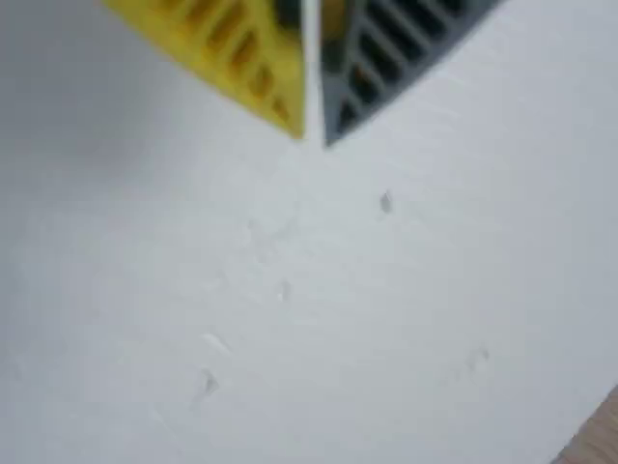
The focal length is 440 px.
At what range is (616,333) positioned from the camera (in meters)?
0.186

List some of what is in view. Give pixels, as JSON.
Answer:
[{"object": "white sheet", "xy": [291, 320]}]
